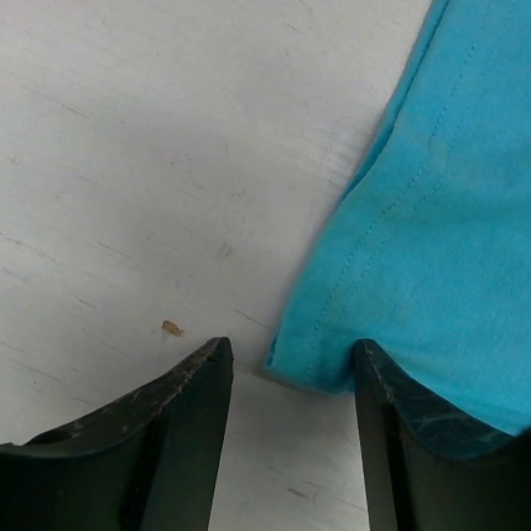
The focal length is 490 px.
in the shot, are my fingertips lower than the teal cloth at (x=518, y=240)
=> yes
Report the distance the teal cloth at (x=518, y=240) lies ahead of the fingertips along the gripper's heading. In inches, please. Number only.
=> 1.0
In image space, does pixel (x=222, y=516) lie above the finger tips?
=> no
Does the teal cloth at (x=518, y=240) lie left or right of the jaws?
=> right
